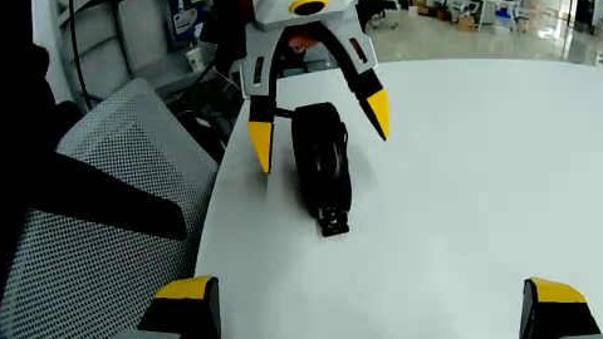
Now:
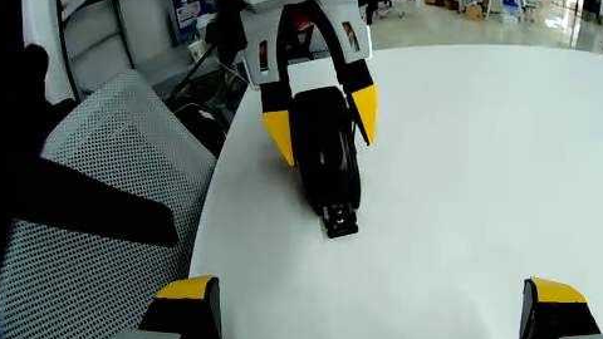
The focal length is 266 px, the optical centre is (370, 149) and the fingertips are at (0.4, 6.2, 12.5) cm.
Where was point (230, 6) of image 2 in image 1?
[234, 20]
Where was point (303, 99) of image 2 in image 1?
[302, 113]
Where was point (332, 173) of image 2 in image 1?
[328, 179]
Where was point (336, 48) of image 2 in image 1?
[346, 61]
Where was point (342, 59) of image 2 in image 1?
[353, 70]
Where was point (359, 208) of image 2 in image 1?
[351, 210]
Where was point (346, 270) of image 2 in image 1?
[341, 270]
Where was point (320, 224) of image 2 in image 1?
[316, 224]
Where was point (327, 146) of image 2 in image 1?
[322, 155]
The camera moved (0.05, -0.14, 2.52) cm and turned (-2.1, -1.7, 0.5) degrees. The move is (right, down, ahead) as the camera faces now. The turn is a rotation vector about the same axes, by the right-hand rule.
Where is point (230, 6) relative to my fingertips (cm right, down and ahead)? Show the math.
Same point in image 1: (234, 20)
Lens distortion: too large to triangulate
Depth by eye ≈ 17.7 cm
Right of the camera ≈ -11.8 cm
Down from the camera ≈ -12.0 cm
From the fingertips = (right, down, depth) − fingertips = (-11.8, -12.0, 17.7) − (0.4, 6.2, 12.5) = (-12.2, -18.2, 5.2) cm
Is that point where the fingertips would close? no
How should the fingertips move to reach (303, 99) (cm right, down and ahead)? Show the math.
Same point in image 1: (302, 113)
Lens distortion: small
Without the rotation = (302, 113) rotated by (2.1, 1.7, -0.5) degrees = (310, 104)
Shift in x = 310 − 303 = 7 px, too small to triangulate
Depth by eye ≈ 20.1 cm
Right of the camera ≈ -5.3 cm
Down from the camera ≈ -3.9 cm
From the fingertips = (right, down, depth) − fingertips = (-5.3, -3.9, 20.1) − (0.4, 6.2, 12.5) = (-5.7, -10.1, 7.6) cm
Is that point where the fingertips would close? no
